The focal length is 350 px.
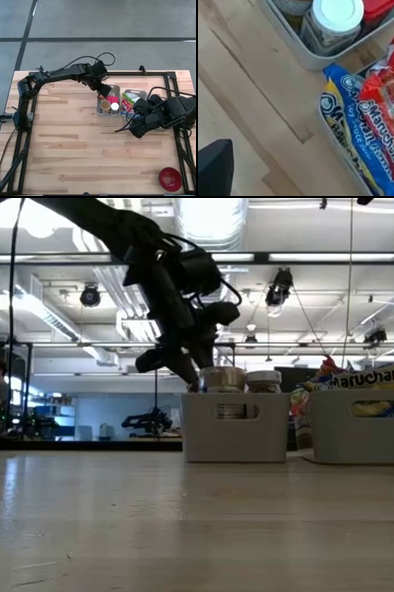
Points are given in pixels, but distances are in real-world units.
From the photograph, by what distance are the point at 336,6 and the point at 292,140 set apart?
157 millimetres

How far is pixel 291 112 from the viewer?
0.39m

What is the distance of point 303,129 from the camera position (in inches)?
15.35

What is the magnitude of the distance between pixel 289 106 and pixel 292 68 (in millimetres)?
44

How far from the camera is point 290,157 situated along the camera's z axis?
0.38 meters

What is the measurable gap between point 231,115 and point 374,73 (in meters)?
0.17

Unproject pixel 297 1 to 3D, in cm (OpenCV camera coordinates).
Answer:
(0.1, -8.7, 31.7)

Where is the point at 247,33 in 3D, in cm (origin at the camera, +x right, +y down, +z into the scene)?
(-5.5, -7.3, 40.6)

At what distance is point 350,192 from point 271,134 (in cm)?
10.6

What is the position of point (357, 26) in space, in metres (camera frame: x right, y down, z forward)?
(0.053, -0.061, 0.301)

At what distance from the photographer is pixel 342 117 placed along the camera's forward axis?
30.2cm

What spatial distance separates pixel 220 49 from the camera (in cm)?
40.1

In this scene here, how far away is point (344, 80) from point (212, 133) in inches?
6.42

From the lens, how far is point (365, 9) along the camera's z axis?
0.33 metres

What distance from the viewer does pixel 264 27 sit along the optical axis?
40.9cm

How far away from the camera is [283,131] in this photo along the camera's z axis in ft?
1.27

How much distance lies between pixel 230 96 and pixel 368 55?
16.7cm

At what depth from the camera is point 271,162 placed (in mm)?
381
